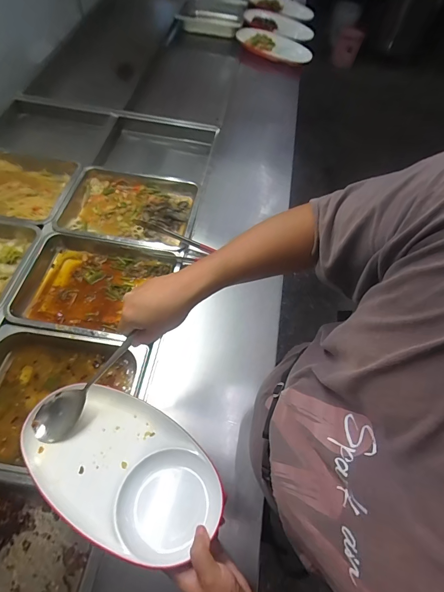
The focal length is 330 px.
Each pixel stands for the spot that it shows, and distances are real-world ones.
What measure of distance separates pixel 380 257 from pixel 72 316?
26.90 inches

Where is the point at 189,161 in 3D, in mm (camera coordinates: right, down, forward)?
(-116, -483, 1182)

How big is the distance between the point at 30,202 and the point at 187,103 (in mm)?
756

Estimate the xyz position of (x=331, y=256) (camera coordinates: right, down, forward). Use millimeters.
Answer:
(130, -47, 391)

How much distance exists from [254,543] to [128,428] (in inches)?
11.28

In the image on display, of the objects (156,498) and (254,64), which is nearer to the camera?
(156,498)

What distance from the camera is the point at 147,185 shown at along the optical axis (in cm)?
97.8

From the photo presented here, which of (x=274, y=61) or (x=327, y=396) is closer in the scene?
(x=327, y=396)

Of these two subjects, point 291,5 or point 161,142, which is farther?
point 291,5

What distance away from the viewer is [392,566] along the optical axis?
0.776ft

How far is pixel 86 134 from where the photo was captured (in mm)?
1170

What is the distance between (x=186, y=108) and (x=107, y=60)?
0.413 m

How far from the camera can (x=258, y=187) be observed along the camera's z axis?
3.951 feet

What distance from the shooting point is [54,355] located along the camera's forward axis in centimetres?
70.6

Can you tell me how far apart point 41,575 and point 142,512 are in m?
0.255

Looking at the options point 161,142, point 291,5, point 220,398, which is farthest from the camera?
point 291,5

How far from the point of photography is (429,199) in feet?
0.851

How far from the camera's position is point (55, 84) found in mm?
1541

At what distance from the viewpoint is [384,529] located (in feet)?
0.818

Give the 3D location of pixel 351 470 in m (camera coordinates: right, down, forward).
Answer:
(0.117, 0.156, 0.294)

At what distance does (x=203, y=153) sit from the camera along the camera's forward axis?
1158 mm

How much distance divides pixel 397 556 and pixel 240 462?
40.7cm

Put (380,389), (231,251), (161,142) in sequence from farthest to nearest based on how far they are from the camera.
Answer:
1. (161,142)
2. (231,251)
3. (380,389)
